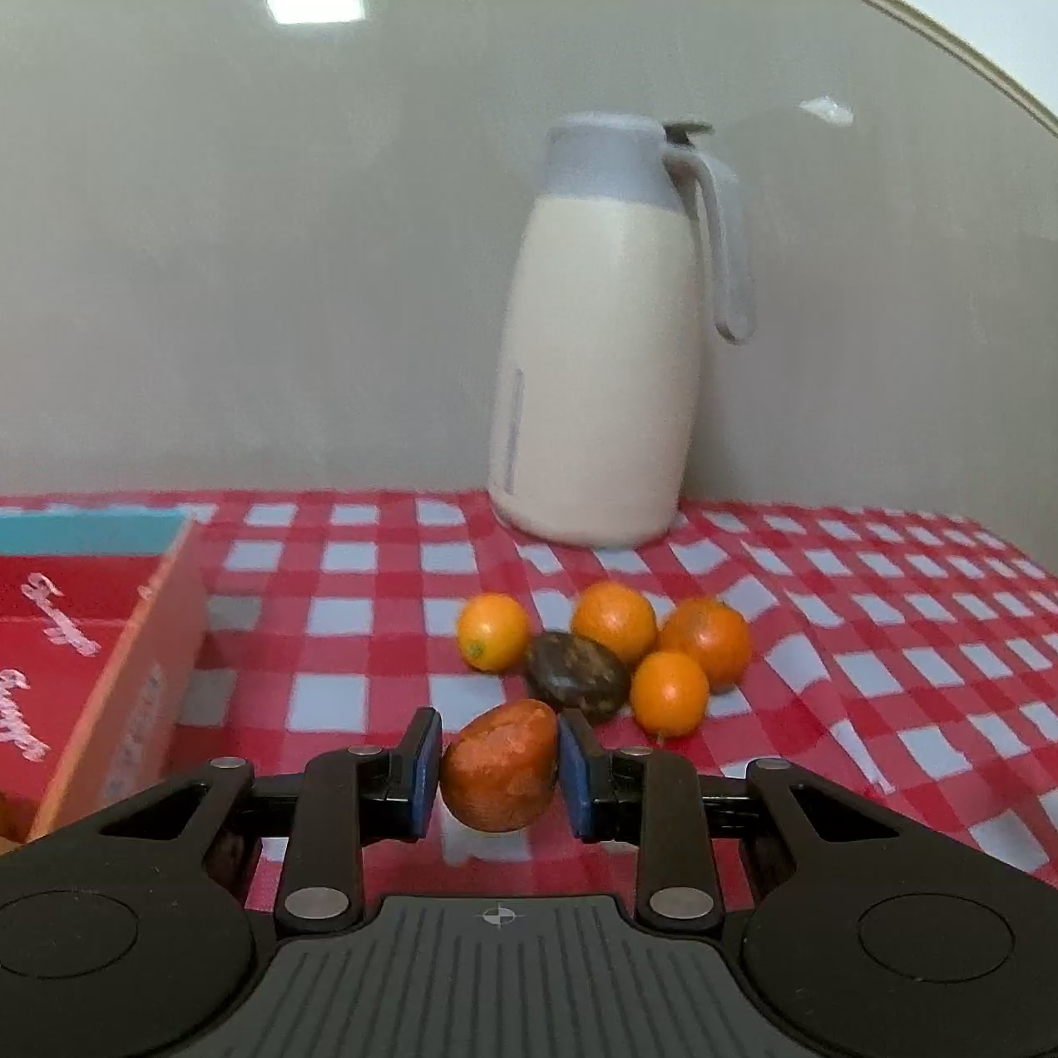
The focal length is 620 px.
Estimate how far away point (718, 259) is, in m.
0.271
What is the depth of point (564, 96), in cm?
36.0
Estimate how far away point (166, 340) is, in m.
0.405
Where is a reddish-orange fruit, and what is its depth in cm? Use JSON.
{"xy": [709, 631], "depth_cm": 24.4}
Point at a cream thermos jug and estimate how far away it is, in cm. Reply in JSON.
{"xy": [604, 343], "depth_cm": 32.1}
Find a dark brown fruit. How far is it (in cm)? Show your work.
Position in the image: (571, 673)
Opposite edges: (525, 658), (628, 694)
Apparent size = sqrt((628 - 525)^2 + (694 - 658)^2) = 109 px
Real size ≈ 4.2 cm
Distance from the camera = focal length * real size / apparent size = 620 * 4.2 / 109 = 23.9 cm
